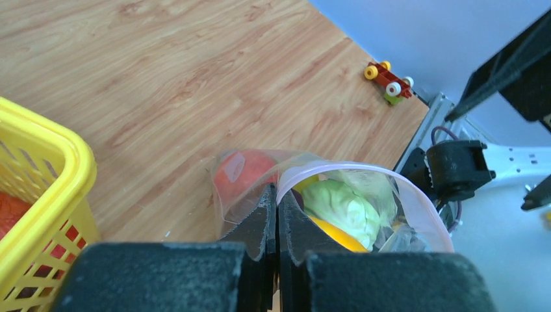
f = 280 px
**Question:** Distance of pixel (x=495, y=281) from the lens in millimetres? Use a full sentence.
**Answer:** Pixel (x=495, y=281) appears at a camera distance of 517 mm.

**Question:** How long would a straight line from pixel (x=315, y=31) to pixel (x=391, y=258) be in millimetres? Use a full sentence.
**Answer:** In the real scene, pixel (x=315, y=31) and pixel (x=391, y=258) are separated by 679 mm, point to point.

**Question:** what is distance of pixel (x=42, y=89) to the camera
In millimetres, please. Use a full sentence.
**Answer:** Pixel (x=42, y=89) sits 393 mm from the camera.

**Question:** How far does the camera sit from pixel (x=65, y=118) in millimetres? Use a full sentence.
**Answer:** Relative to the camera, pixel (x=65, y=118) sits at a depth of 388 mm.

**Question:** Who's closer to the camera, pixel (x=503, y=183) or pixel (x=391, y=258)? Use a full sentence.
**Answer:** Comparing how far pixel (x=503, y=183) and pixel (x=391, y=258) are from the camera, the nearer is pixel (x=391, y=258).

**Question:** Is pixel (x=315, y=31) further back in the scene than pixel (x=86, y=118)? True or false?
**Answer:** true

